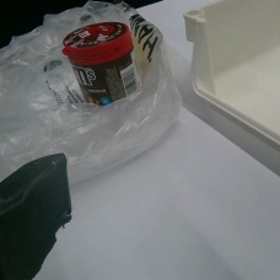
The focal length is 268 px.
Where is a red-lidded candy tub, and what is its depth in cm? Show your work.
Position in the image: (102, 64)
Opposite edges: (76, 73), (132, 51)
Apparent size = √((132 - 76)² + (73 - 51)²) = 60 px
Actual size ≈ 5.7 cm
Depth = focal length × actual size / apparent size = 268 × 5.7 / 60 = 25.5 cm
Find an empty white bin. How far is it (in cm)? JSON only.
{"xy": [203, 37], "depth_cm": 23.4}
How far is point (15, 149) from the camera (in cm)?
21.1
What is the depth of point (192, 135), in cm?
24.3
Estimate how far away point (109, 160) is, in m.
0.20
